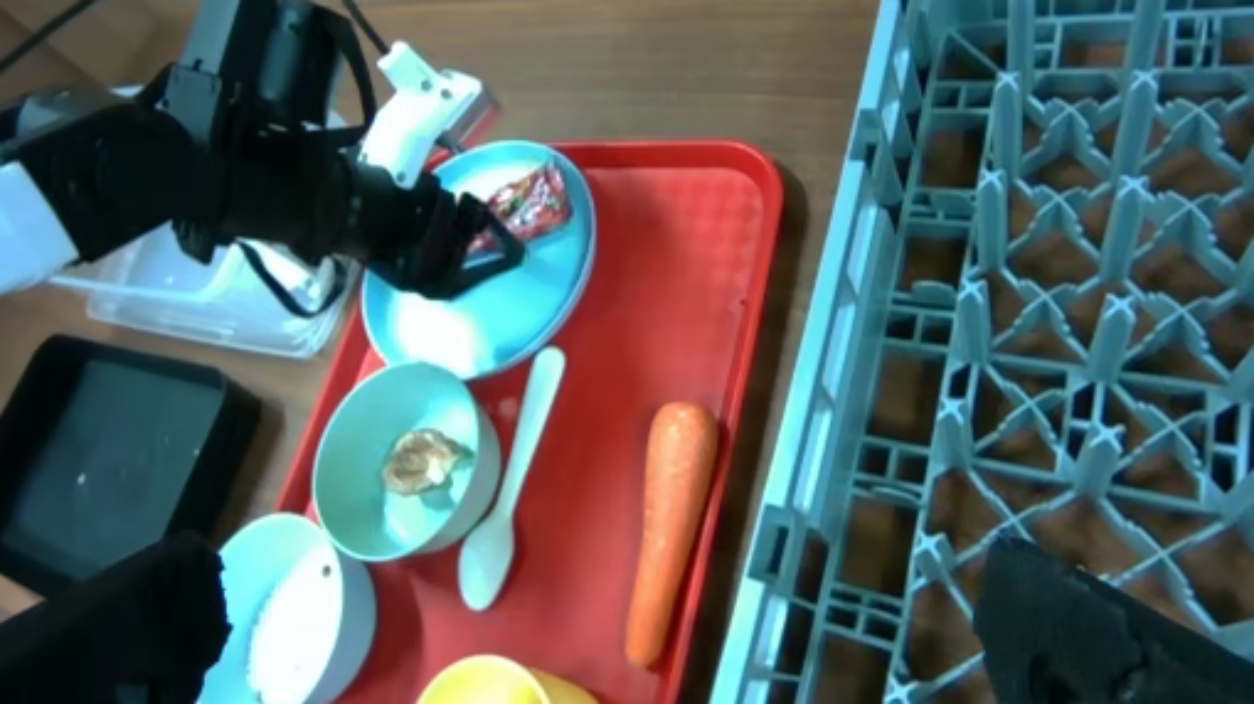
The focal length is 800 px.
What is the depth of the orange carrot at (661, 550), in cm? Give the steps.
Real span: about 12.9 cm
Opposite edges: (639, 665), (691, 405)
Span in pixels = sqrt((691 - 639)^2 + (665 - 405)^2) = 265 px
Depth = focal length * real span / span in pixels = 800 * 12.9 / 265 = 38.9 cm
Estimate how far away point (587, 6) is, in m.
0.64
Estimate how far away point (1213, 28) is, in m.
0.40
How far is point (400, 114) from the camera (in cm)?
45.5
